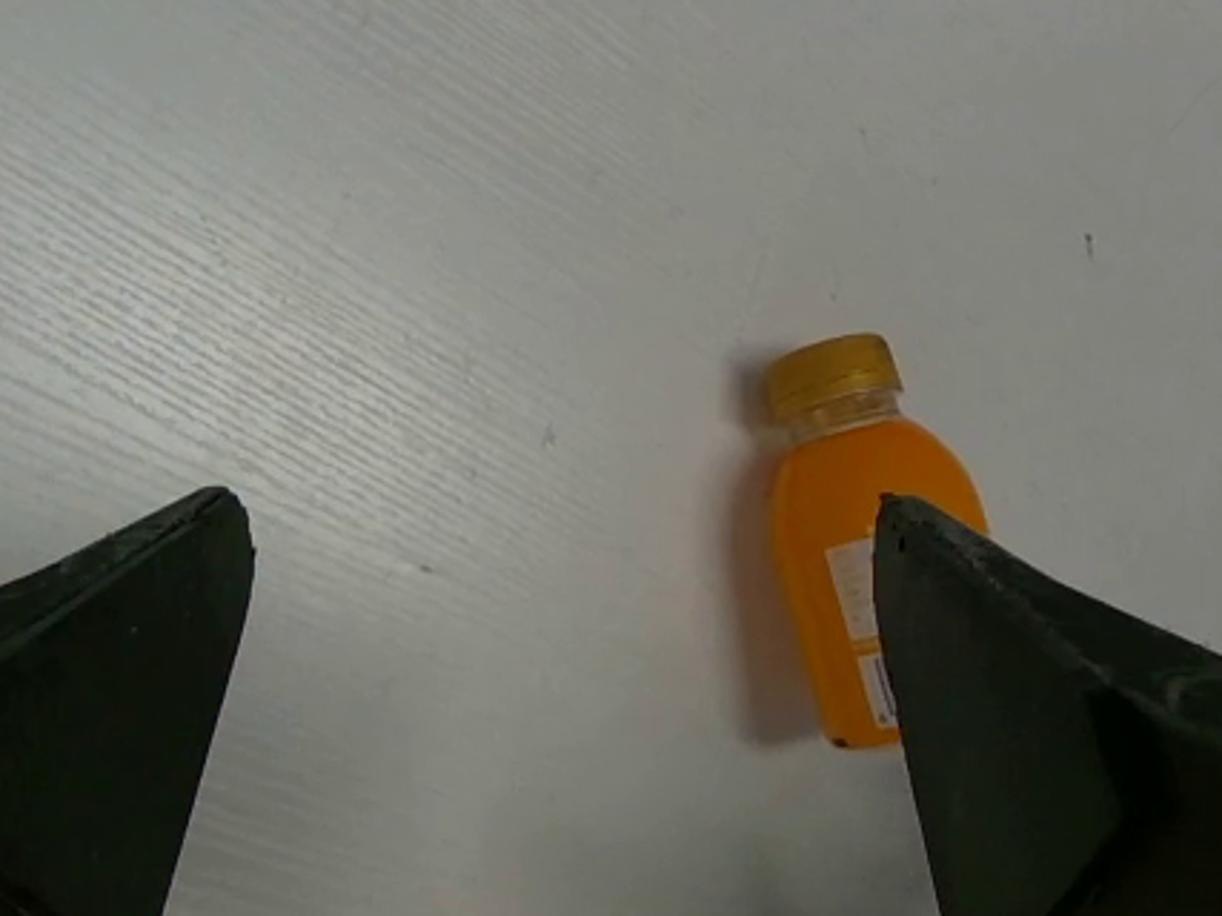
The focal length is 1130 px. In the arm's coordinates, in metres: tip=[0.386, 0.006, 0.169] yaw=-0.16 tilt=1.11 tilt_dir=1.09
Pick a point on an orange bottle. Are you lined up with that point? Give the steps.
Orange bottle: at (857, 450)
Where the gripper would land if it went straight down: (246, 526)
Offset right in the image ≈ 0.162 m
Offset up in the image ≈ 0.023 m
Image right, in the arm's axes = (cos(yaw), sin(yaw)) = (cos(-0.16), sin(-0.16)) = (0.987, -0.159)
Image up, in the arm's axes = (-sin(yaw), cos(yaw)) = (0.159, 0.987)
Move = offset right * image right + offset up * image up = 0.162 * (0.987, -0.159) + 0.023 * (0.159, 0.987) = (0.164, -0.003) m
New position = tip + move = (0.386, 0.006) + (0.164, -0.003) = (0.550, 0.003) m
Length of the move = sqrt(0.164^2 + (-0.003)^2) = 0.164 m
Lined up (within 0.02 m)? 0.164 >= 0.02, so no
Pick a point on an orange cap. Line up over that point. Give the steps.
Orange cap: at (837, 367)
Where the gripper would land if it went straight down: (246, 526)
Offset right in the image ≈ 0.161 m
Offset up in the image ≈ 0.048 m
Image right, in the arm's axes = (cos(yaw), sin(yaw)) = (cos(-0.16), sin(-0.16)) = (0.987, -0.159)
Image up, in the arm's axes = (-sin(yaw), cos(yaw)) = (0.159, 0.987)
Move = offset right * image right + offset up * image up = 0.161 * (0.987, -0.159) + 0.048 * (0.159, 0.987) = (0.167, 0.022) m
New position = tip + move = (0.386, 0.006) + (0.167, 0.022) = (0.553, 0.028) m
Length of the move = sqrt(0.167^2 + 0.022^2) = 0.168 m
Lined up already (within 0.02 m)? 0.168 >= 0.02, so no
